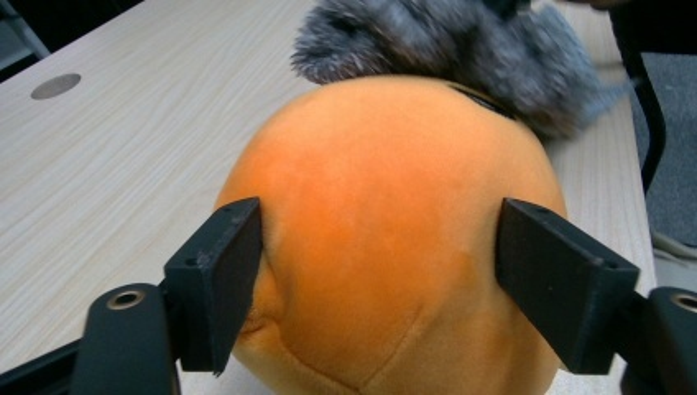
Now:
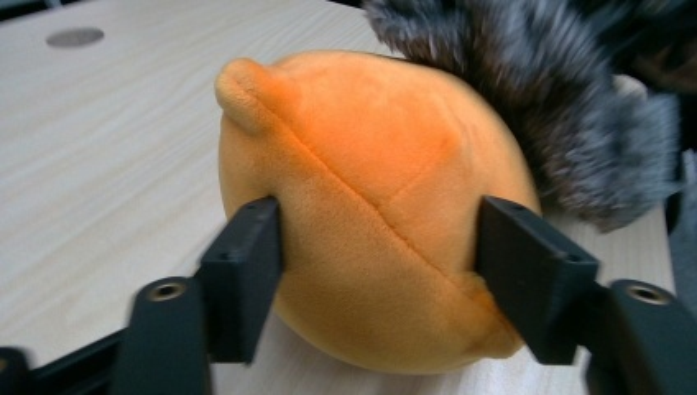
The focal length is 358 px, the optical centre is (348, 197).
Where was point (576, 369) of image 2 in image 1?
hidden
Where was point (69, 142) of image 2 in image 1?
[65, 183]
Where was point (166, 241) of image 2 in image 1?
[160, 253]
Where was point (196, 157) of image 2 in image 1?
[177, 172]
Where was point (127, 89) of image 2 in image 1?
[109, 124]
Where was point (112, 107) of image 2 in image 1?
[98, 143]
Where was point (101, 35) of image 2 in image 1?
[78, 78]
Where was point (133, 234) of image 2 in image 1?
[131, 253]
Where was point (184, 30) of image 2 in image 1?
[153, 55]
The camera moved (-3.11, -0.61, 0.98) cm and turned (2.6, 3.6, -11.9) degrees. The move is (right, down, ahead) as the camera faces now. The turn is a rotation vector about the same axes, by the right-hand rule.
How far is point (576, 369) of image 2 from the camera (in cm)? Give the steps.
Match in image 1: hidden, so can't triangulate
Depth by eye: about 15.5 cm
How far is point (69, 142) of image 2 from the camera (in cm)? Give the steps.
Match in image 1: (65, 183)
Lens distortion: small
With the camera's turn undone = (65, 183) rotated by (-2.6, -3.6, 11.9) degrees = (36, 136)
Disparity in x = 36 - 69 = -33 px
Pixels from centre = 36 - 348 = -312 px
Depth = (focal length * move right - pixels from centre * move ahead) / disparity = (358 * (-3.11) - (-312) * 0.98) / (-33) = (-1113.38 - (-305.76)) / (-33) = -807.62 / (-33) = 24.5 cm
